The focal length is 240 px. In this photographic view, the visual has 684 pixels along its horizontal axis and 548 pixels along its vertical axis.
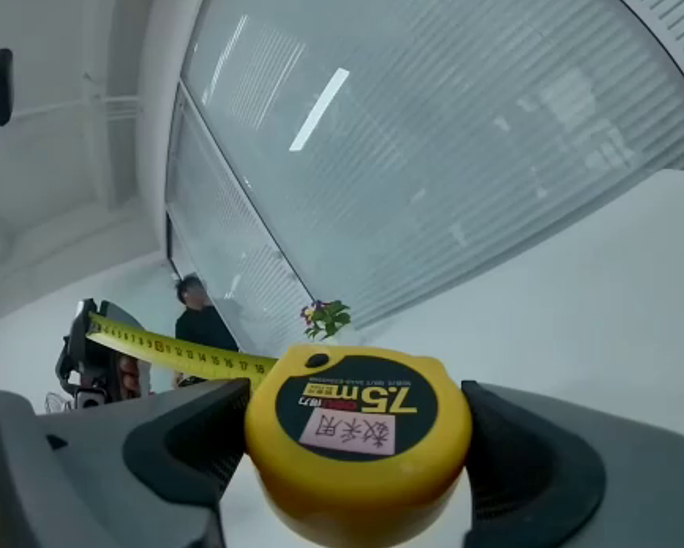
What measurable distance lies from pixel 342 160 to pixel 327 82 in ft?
0.676

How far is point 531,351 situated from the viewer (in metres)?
0.172

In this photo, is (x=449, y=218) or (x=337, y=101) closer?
(x=449, y=218)

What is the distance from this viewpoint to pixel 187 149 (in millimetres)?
1137

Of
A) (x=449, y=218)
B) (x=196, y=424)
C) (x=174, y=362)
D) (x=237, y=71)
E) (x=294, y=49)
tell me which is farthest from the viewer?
(x=237, y=71)

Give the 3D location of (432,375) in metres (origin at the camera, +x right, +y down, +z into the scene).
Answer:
(0.037, 0.043, 0.093)

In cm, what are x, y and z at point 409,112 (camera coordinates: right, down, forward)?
(13.8, -33.2, 42.3)

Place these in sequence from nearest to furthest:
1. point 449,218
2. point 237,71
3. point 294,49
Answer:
1. point 449,218
2. point 294,49
3. point 237,71

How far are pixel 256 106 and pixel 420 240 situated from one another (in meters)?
0.690

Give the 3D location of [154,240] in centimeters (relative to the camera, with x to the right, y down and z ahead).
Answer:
(-213.1, -35.6, 231.6)

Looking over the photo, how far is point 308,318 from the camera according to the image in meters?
0.536

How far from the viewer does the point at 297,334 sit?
101.6cm

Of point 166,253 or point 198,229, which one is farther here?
point 166,253

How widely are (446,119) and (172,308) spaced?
106.49 inches

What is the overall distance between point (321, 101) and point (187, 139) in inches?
40.93

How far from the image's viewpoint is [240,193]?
0.879 m

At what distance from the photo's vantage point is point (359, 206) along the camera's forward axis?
594 mm

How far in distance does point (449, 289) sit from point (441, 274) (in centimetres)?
4.6

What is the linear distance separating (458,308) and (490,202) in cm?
21.5

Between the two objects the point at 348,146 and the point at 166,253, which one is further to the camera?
the point at 166,253

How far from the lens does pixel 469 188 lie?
414 mm

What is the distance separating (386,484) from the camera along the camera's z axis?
0.066 m

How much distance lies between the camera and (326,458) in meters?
0.070
